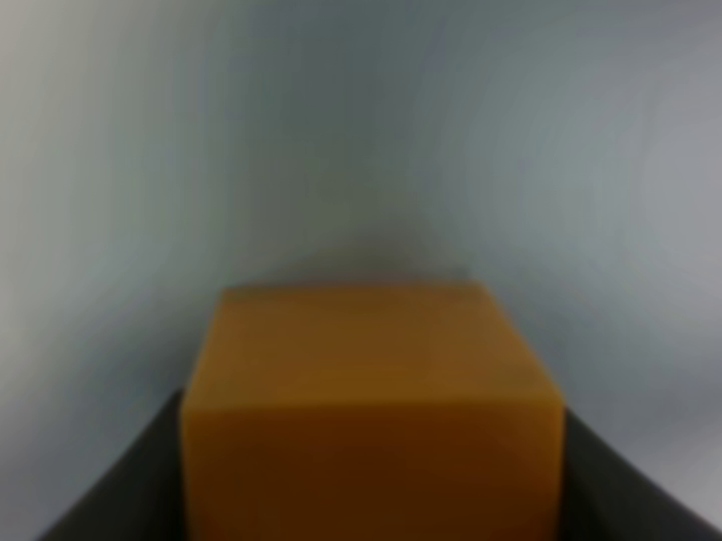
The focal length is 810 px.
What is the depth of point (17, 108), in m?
0.111
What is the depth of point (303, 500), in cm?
10.1
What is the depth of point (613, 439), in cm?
15.5
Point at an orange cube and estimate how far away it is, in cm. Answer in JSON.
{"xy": [356, 413], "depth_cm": 9.8}
